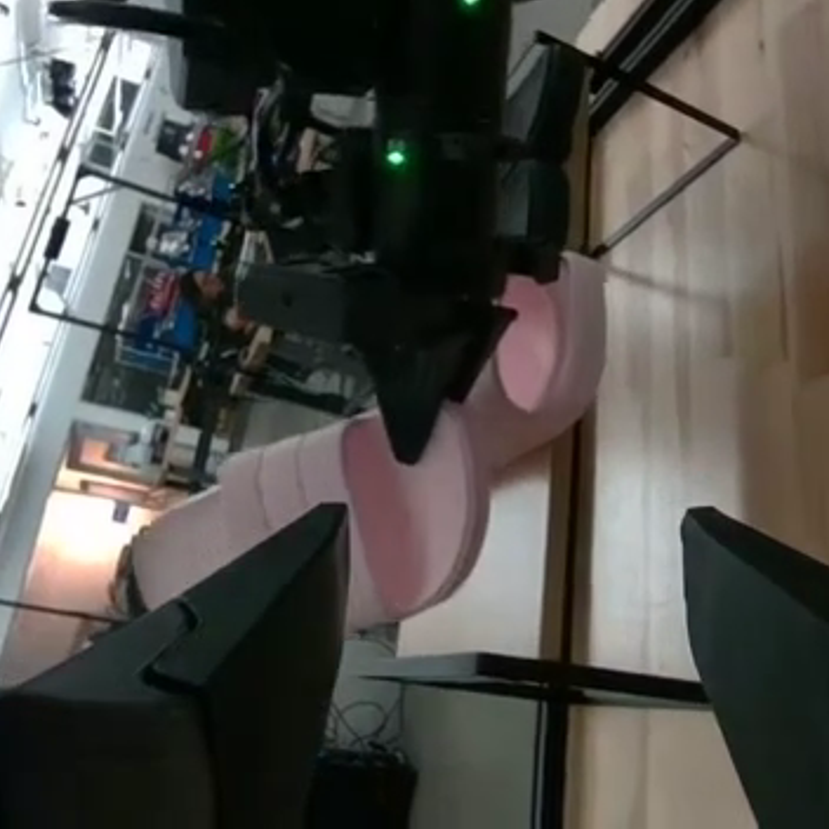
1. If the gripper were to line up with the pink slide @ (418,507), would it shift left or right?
left
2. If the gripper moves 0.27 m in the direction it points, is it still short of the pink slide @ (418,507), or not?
no
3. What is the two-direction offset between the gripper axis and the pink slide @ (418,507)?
0.028 m to the left, 0.101 m down
